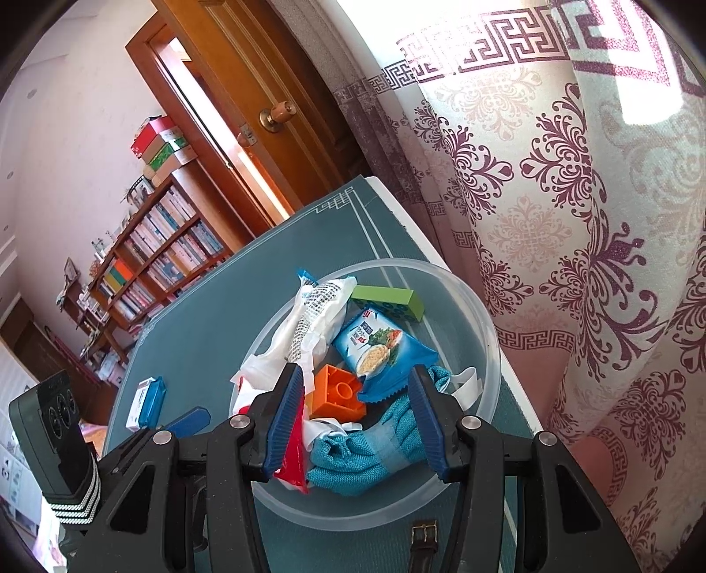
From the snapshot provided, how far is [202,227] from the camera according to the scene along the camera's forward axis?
126.1 centimetres

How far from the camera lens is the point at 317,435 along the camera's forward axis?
130mm

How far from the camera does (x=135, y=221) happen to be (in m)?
1.170

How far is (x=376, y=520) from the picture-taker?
0.106m

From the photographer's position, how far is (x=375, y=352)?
17.8cm

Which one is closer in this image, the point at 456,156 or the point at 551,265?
the point at 456,156

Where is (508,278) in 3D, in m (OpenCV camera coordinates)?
(0.185, -0.025, 0.288)

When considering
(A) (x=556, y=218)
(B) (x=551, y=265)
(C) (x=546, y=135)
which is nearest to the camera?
(C) (x=546, y=135)

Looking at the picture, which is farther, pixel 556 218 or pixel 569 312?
pixel 569 312

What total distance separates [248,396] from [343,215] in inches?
13.53

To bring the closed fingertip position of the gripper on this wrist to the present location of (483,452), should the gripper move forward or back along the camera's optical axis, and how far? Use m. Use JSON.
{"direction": "back", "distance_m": 0.070}

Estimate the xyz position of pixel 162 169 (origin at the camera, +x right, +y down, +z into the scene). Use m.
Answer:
(-0.978, -0.660, 1.010)

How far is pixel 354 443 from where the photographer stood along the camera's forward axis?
130mm

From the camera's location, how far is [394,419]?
139mm

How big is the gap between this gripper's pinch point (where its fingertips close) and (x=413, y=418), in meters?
0.042

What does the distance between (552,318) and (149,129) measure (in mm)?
1634

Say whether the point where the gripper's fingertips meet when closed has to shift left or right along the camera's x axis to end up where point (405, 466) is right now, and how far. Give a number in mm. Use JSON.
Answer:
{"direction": "right", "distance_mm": 28}

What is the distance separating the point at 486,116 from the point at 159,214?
5.311ft

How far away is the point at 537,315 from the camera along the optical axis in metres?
0.309

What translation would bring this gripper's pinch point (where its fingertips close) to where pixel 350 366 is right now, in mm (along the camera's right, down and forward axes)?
(-4, 11, 57)

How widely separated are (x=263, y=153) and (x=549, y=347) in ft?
2.271

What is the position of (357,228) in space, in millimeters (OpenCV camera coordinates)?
(5, -103, 387)

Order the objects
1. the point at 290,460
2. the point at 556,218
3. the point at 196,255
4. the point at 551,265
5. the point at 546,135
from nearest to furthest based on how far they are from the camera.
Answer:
the point at 290,460 → the point at 546,135 → the point at 556,218 → the point at 551,265 → the point at 196,255

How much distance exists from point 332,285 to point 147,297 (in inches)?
80.15

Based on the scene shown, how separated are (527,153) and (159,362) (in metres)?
0.669

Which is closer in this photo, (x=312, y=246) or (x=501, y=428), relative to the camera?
(x=501, y=428)

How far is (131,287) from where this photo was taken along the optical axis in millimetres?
1550
